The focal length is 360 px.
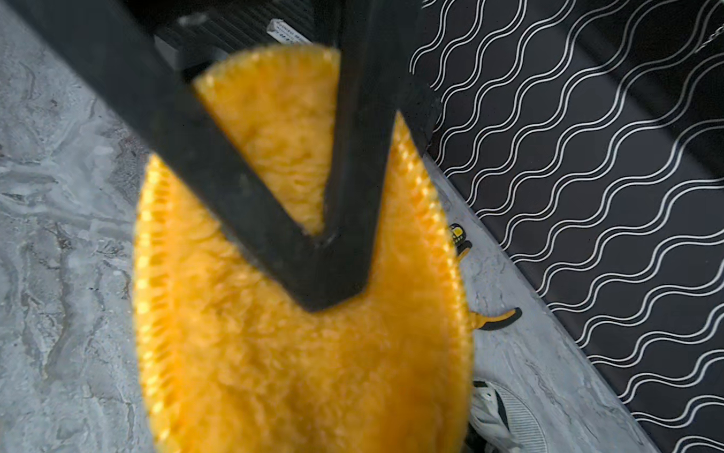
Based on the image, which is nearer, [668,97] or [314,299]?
[314,299]

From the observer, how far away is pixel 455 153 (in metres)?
0.592

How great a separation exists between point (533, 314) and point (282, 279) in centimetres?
49.5

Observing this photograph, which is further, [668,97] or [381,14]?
[668,97]

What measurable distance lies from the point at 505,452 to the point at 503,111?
420mm

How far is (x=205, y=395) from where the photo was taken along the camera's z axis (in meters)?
0.063

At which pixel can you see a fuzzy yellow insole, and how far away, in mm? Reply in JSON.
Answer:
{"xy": [305, 384], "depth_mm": 73}

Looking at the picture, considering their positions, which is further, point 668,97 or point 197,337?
point 668,97

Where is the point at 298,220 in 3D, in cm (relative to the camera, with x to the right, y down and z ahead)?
(-1.3, -0.1, 7.2)

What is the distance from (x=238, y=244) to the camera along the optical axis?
0.218ft

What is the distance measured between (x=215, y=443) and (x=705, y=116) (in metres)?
0.523

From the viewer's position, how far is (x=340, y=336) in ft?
0.253

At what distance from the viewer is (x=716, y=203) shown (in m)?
0.399

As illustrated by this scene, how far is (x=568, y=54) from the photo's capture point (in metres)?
0.466

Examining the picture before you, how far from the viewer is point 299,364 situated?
73 millimetres

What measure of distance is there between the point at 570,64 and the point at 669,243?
0.753ft

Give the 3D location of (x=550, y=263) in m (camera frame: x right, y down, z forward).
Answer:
(0.266, 0.050, 0.522)

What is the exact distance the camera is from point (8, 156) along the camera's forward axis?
285 millimetres
